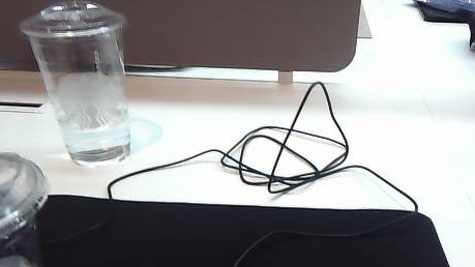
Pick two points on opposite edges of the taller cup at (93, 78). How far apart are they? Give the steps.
Physical size ≈ 16.6 cm
Endpoints: (64, 2), (124, 156)
Size in pixels = √((124 - 64)² + (156 - 2)²) = 165 px
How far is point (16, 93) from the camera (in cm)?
67.9
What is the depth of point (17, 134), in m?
0.569
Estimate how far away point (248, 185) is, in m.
0.473
